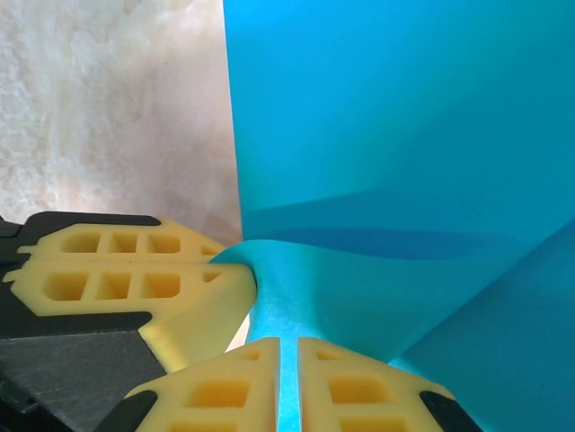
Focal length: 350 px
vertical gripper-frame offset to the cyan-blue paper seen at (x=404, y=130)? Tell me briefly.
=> Should be 0.055 m up.
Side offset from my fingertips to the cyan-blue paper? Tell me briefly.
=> From here, 0.027 m right.
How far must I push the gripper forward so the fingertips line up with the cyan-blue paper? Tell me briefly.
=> Around 0.015 m to go.
